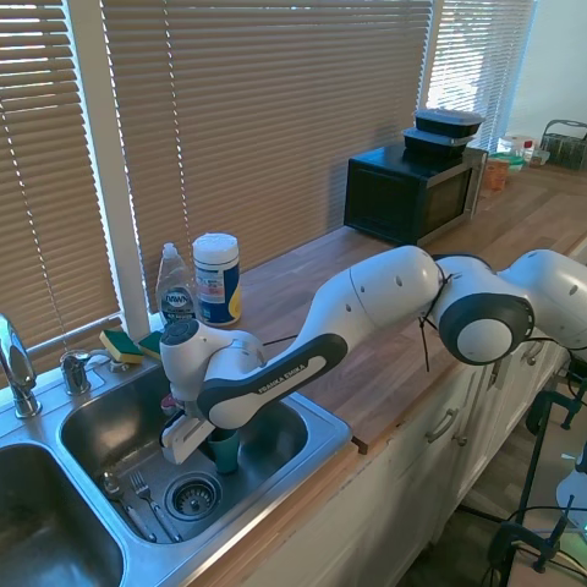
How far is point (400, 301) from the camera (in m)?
0.70
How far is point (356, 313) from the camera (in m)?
0.72
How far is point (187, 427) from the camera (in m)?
0.91
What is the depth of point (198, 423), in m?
0.93
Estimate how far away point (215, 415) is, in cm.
76.7
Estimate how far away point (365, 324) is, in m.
0.73
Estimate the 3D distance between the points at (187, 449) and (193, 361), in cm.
20.2
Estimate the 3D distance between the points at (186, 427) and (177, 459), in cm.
6.3
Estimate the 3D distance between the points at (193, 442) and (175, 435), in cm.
6.1
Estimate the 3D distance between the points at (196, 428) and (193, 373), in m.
0.15
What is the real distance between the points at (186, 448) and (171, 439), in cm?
5.1
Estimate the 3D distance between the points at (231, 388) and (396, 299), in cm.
27.9
